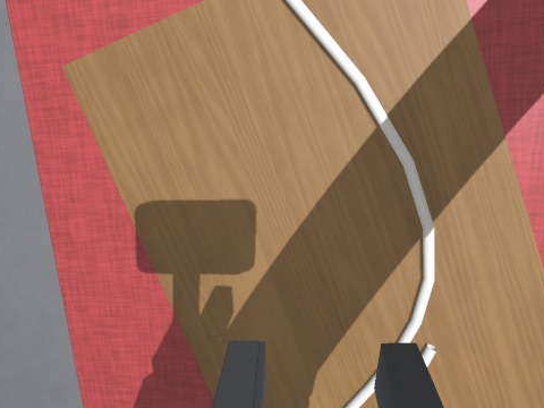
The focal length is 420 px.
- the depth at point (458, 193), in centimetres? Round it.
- Roughly 22 cm.
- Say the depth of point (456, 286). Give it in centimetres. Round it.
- Roughly 23 cm.
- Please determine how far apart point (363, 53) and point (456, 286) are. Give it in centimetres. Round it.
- Roughly 14 cm.
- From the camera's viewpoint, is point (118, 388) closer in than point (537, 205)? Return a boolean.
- False
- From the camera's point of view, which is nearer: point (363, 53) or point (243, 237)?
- Point (363, 53).
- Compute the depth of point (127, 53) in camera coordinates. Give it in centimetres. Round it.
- Roughly 23 cm.
